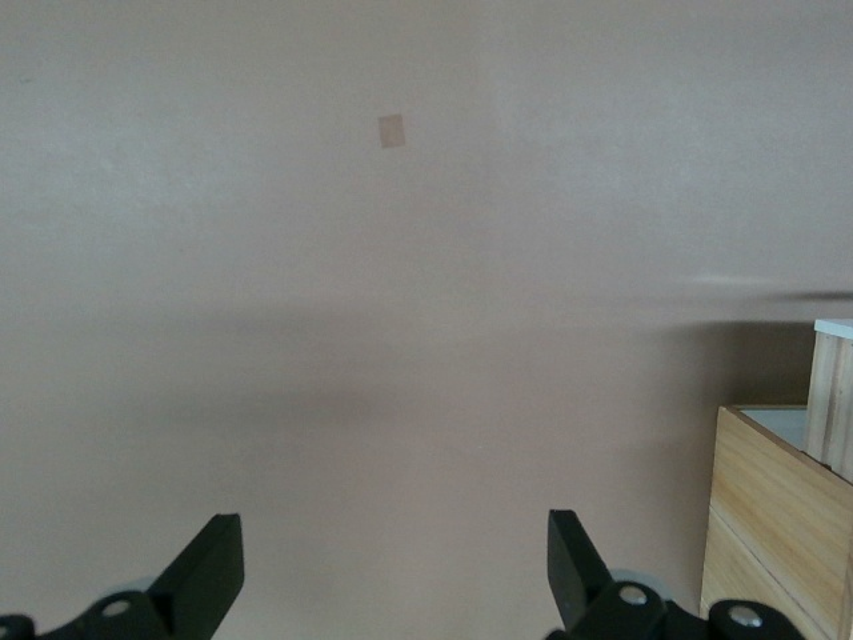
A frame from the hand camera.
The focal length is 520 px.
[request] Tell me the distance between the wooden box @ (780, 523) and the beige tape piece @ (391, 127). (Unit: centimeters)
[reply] 50.0
